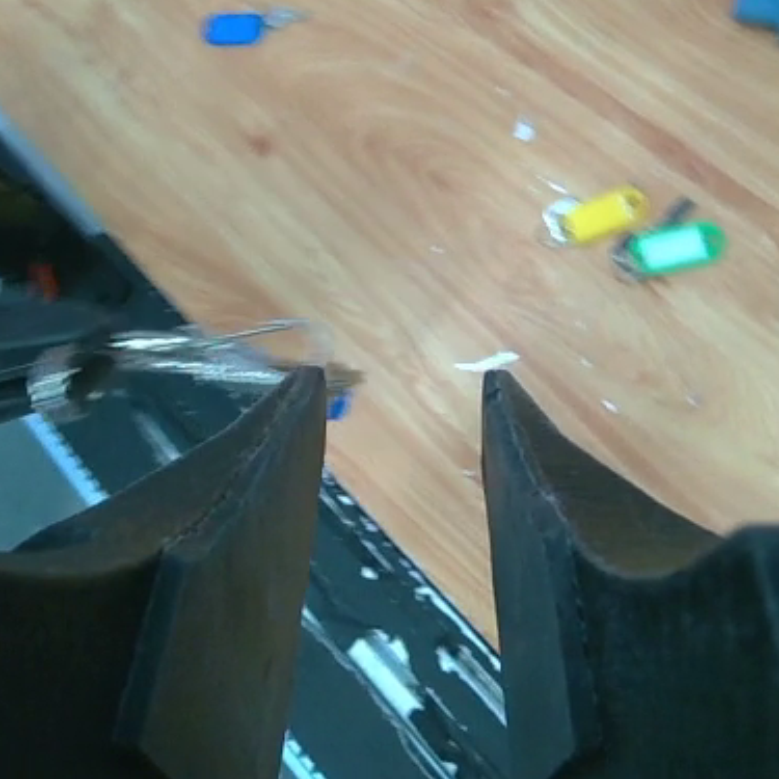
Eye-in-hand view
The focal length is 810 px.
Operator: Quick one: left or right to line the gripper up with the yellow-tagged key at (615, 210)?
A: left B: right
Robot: B
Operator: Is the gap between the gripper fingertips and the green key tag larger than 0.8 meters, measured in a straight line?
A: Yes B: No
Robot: B
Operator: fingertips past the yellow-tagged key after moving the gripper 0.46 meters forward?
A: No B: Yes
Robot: B
